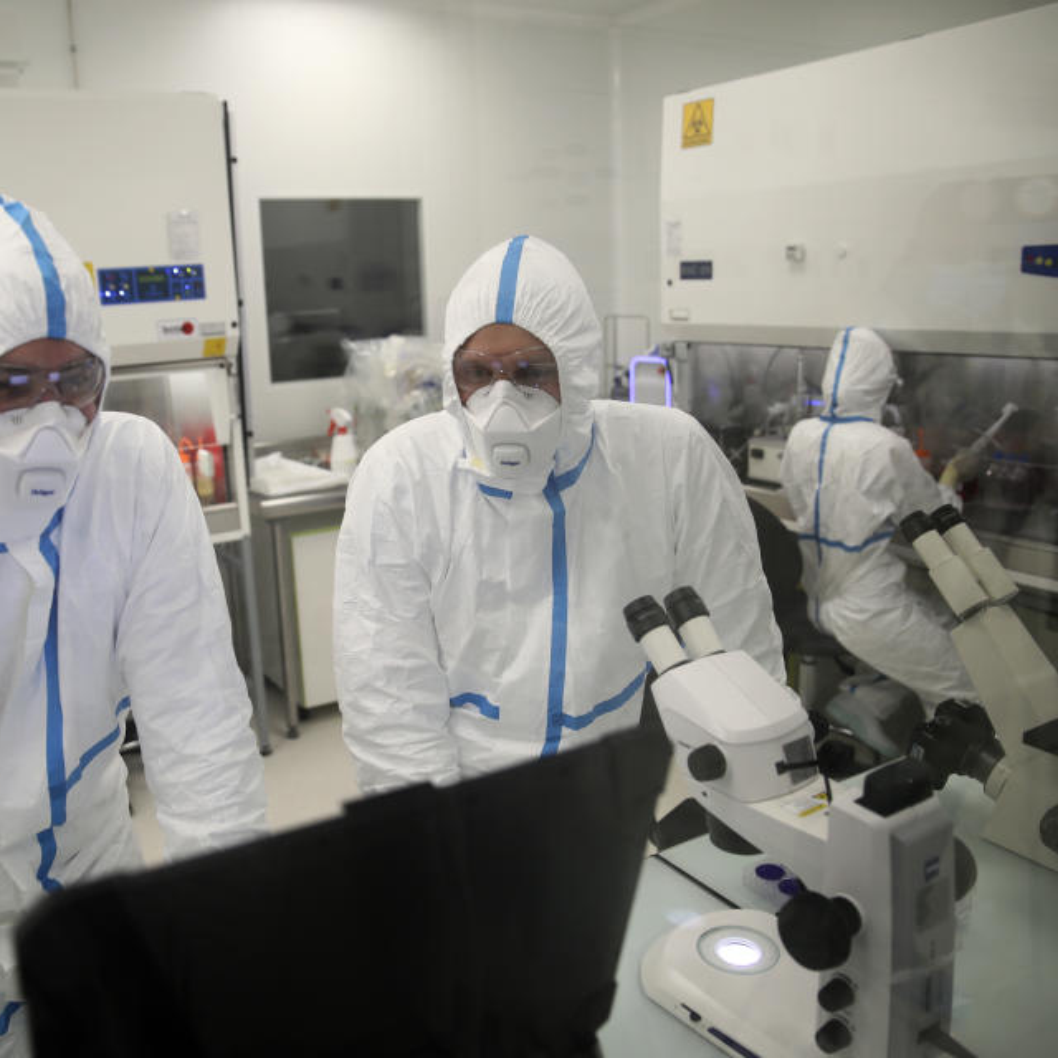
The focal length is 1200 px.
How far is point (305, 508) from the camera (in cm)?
368.3
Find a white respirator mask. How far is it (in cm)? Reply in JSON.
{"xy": [28, 457], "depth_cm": 137.7}
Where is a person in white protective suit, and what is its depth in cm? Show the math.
Position in the image: (528, 544)
Opposite edges: (443, 782), (592, 306)
Size in the image = sqrt((592 - 443)^2 + (782 - 306)^2) = 499 px
Physical size: about 73.0 cm
Depth = focal length * physical size / size in the image = 1200 * 73.0 / 499 = 175.6 cm
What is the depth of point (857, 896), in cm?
119.1
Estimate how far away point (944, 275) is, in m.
2.71
